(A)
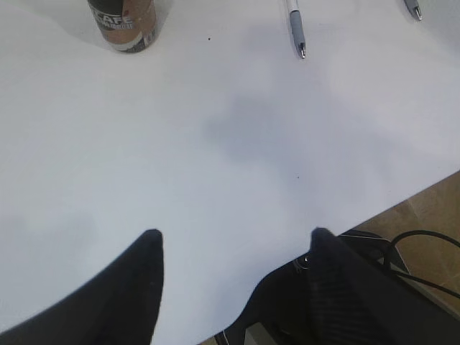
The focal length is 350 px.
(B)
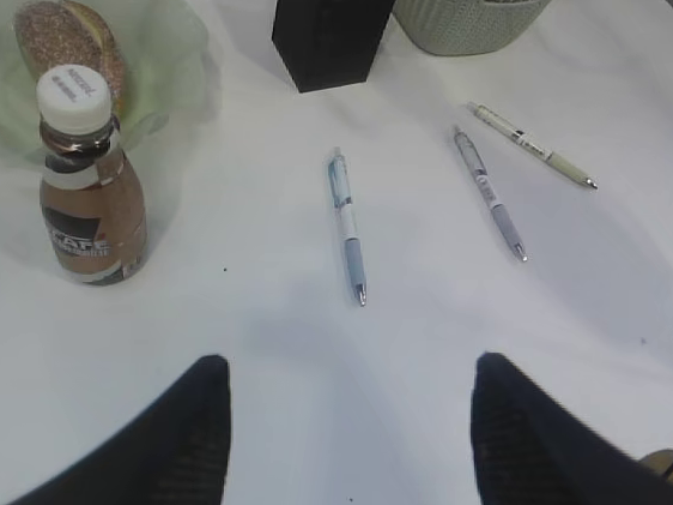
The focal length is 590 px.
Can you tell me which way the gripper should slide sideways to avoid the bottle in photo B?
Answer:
Right
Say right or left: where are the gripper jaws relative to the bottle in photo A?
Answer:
Right
